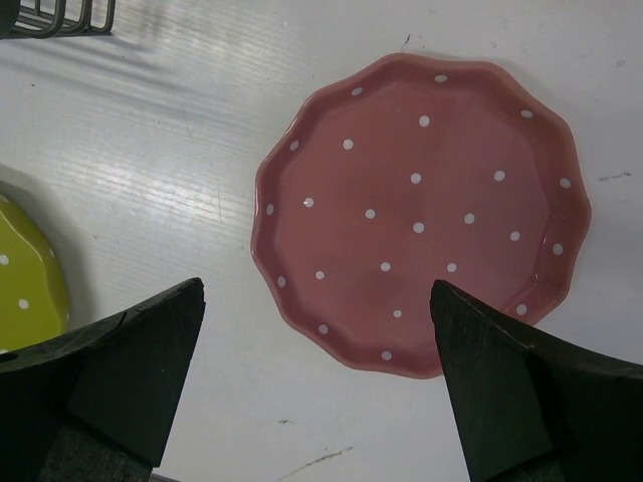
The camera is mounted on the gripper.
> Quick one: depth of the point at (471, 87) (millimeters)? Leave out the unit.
218
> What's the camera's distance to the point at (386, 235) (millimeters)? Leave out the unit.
250
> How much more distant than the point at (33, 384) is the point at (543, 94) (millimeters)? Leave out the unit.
163
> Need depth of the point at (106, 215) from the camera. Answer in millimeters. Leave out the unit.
269
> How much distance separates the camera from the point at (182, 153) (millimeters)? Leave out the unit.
253
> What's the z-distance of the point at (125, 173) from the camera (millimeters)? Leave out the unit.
260
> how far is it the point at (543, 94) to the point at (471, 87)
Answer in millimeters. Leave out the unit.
47
